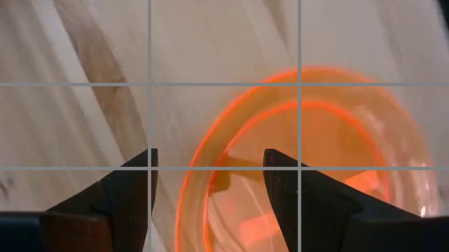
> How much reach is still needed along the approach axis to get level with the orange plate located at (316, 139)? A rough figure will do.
5 centimeters.
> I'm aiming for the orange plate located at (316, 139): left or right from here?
Right.
